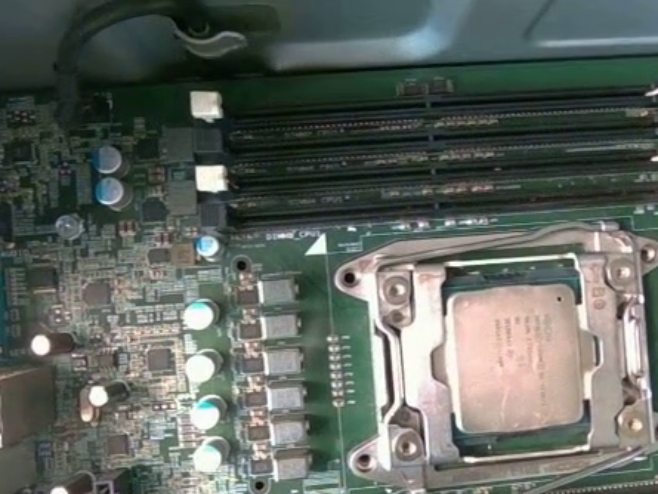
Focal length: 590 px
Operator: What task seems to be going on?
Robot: Working on a computer motherboard
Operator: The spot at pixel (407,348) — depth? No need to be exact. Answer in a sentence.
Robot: Its depth is about 7 inches.
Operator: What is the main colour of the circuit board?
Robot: The circuit board is mainly green.
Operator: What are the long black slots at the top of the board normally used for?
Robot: They hold memory modules.
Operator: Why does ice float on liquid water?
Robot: Ice floats because it is less dense than liquid water.
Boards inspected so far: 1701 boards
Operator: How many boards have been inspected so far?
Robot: 1701 boards
